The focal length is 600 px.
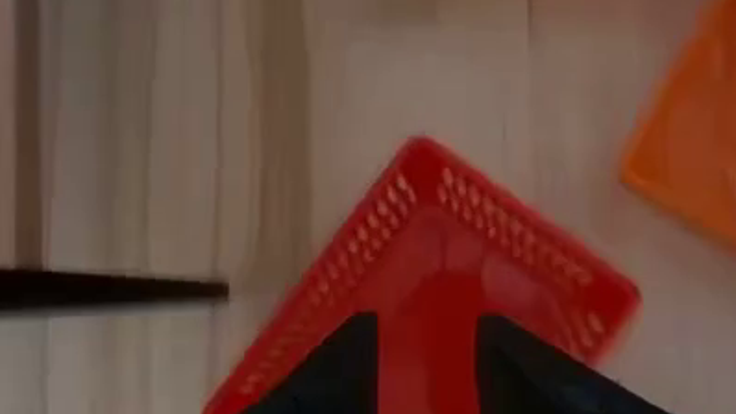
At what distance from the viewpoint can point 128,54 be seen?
331 millimetres

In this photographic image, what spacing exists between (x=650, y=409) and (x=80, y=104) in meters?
0.332

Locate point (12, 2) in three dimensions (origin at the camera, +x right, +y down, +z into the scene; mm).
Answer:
(-200, -115, 346)

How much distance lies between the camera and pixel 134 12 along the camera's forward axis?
334mm

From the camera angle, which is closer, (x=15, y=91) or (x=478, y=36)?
(x=478, y=36)

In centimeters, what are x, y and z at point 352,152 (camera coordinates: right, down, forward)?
(-0.8, -2.7, 30.6)

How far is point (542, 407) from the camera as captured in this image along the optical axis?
7.3 cm

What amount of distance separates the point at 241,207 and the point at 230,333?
64mm

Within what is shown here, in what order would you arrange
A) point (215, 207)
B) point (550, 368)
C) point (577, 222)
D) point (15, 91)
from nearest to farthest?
point (550, 368), point (577, 222), point (215, 207), point (15, 91)

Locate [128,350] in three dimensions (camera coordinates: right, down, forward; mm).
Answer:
(-123, 74, 306)

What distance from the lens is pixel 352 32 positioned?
0.316 meters

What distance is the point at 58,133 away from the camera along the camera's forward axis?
32.9 centimetres

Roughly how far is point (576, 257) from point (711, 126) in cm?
11.5

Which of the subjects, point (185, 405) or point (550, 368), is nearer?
point (550, 368)

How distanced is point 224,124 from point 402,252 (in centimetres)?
11.5

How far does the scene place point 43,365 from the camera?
1.018 feet

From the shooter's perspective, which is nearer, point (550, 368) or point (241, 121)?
point (550, 368)

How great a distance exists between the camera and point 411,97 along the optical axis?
1.005 ft

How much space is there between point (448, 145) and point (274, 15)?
0.380ft

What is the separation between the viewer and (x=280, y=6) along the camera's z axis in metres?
0.323

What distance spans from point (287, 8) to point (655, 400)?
267 mm

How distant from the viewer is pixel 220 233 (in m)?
0.309

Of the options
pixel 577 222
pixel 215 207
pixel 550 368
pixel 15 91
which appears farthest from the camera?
pixel 15 91
